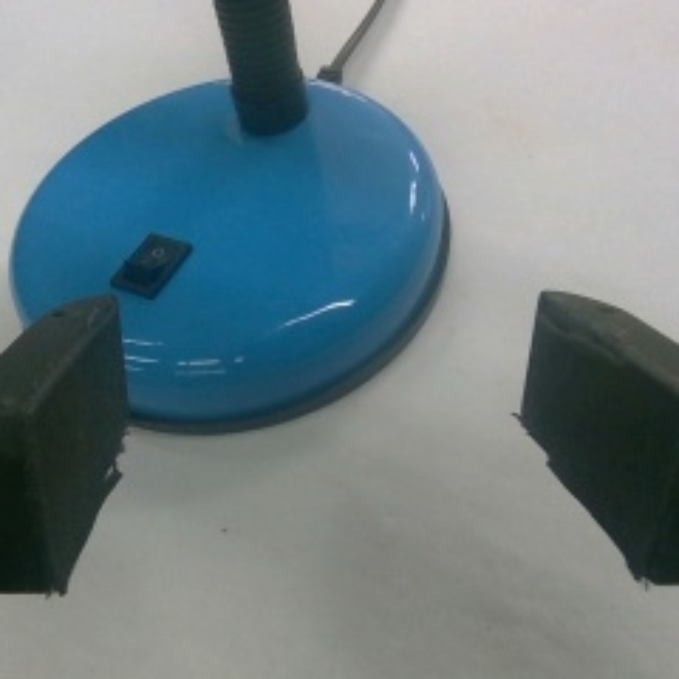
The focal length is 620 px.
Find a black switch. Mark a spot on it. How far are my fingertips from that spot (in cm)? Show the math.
Where the fingertips would meet: at (330, 375), depth ≈ 11.2 cm
Black switch: at (151, 264), depth ≈ 17.2 cm
Ahead = object depth − fingertip depth = 17.2 − 11.2 = 6.0 cm
Right of the fingertips ≈ -4.5 cm
Down from the fingertips ≈ -2.7 cm
Total distance = √(ahead² + right² + down²) = √(6.0² + (-4.5)² + (-2.7)²) = 8.0 cm
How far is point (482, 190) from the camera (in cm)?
21.0
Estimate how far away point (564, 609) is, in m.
0.13
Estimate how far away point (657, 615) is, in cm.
12.7
